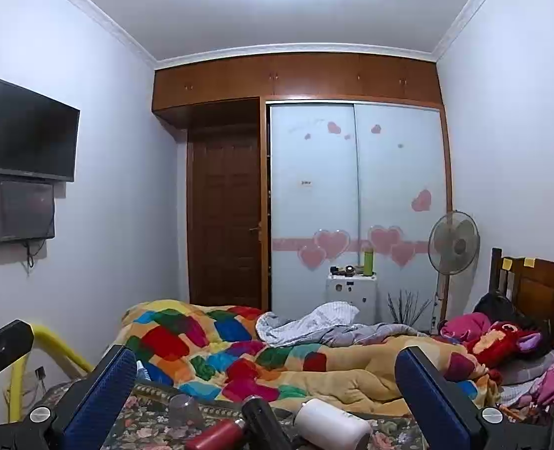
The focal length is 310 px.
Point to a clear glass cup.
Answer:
(185,410)

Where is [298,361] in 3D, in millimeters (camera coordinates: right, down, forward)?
(75, 458, 960)

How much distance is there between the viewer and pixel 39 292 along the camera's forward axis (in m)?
1.201

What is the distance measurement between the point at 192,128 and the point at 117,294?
6.369 feet

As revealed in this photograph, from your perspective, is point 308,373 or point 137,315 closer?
point 308,373

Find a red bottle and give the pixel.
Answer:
(216, 441)

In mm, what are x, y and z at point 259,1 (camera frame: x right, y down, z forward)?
(-93, -1549, 1691)

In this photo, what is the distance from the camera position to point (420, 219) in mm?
2272

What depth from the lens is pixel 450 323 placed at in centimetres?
137.0

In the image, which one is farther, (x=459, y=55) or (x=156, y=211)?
(x=156, y=211)

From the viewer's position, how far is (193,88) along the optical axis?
246.8cm

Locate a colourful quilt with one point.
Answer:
[248, 352]

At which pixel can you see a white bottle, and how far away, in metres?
(332, 427), 0.431 metres

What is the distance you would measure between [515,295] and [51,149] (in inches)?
98.50

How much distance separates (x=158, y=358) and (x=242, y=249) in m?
2.191

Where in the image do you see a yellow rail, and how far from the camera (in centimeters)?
(49, 347), 119.1 centimeters

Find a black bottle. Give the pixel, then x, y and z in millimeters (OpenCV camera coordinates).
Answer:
(271, 435), at (-6, 354, 430)

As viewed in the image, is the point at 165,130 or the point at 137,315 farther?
the point at 165,130

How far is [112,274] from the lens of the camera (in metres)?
1.927

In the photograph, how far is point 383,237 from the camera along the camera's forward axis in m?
2.306

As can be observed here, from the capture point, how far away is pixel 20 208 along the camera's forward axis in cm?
104.0

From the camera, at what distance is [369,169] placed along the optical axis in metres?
2.327

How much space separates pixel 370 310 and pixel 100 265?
186.1 centimetres
